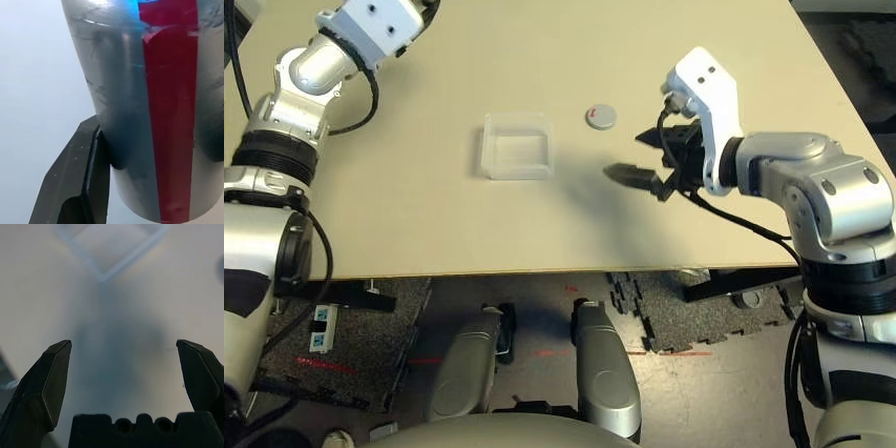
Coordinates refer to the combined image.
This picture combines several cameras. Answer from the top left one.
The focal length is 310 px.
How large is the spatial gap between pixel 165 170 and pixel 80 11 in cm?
5.5

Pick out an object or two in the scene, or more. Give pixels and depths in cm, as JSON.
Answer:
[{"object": "bottle", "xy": [162, 75], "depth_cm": 7.3}]

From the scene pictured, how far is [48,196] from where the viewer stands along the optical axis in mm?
81

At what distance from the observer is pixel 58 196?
8.0 centimetres

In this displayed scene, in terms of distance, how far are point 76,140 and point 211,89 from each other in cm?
4.5

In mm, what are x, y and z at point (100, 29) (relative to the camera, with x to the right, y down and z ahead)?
(-2, -19, 71)

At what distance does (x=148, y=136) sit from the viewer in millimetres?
89

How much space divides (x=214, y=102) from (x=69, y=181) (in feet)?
0.146

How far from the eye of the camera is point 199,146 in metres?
0.092

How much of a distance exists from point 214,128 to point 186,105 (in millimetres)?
17

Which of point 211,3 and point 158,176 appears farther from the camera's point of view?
point 158,176

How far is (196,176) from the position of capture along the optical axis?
101 millimetres

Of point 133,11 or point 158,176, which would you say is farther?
point 158,176

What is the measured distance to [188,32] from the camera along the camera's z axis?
0.066 m

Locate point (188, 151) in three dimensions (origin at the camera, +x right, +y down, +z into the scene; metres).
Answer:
(0.023, 0.012, 0.093)

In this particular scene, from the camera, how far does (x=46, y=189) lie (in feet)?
0.275

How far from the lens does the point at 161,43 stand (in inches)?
2.65
